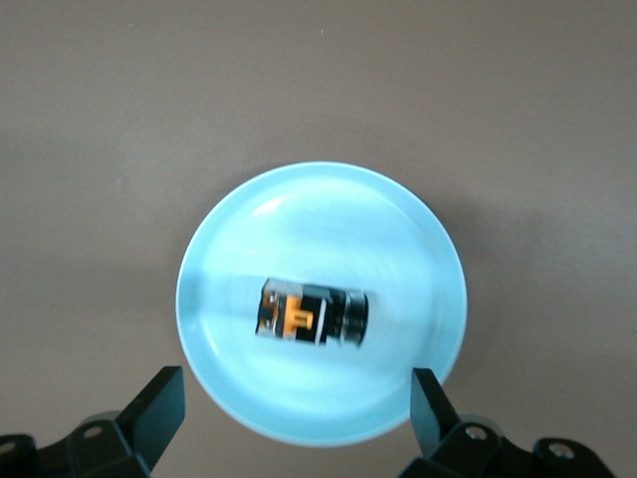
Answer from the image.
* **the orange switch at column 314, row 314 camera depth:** 9.1 in
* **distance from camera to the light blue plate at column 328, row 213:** 9.9 in
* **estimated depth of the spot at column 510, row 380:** 10.7 in
